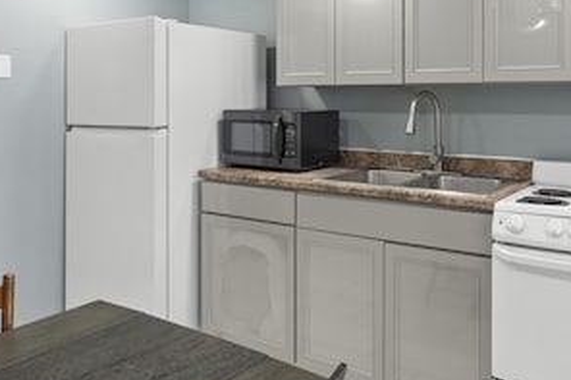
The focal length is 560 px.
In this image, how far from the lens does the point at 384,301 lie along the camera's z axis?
2403 mm

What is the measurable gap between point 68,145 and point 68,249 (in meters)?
0.56

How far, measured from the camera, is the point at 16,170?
10.2ft

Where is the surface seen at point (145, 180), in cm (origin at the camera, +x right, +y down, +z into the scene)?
(-66, -7, 289)

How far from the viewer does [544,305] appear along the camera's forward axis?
73.7 inches

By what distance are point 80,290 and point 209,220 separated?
2.68 feet

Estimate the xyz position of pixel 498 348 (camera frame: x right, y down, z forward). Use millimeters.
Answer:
(776, 565, 2027)

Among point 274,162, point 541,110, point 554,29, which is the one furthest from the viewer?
point 274,162

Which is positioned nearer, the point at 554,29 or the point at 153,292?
the point at 554,29

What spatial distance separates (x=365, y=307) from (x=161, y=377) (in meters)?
1.37

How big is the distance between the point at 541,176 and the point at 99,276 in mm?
2284

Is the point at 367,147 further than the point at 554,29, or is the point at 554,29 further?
the point at 367,147

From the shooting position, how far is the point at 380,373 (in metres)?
2.47

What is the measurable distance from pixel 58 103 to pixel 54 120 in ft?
0.32

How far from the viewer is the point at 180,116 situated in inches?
115

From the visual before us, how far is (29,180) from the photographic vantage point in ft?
10.4

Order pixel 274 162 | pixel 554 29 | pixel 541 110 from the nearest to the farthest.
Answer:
pixel 554 29, pixel 541 110, pixel 274 162

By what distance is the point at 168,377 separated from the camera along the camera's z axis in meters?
1.25

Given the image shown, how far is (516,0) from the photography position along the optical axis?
6.98 feet

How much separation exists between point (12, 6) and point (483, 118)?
245cm

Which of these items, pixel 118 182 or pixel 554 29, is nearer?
pixel 554 29

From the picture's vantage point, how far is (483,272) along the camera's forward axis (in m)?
2.10

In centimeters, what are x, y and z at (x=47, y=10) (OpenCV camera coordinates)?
(-126, -98, 311)
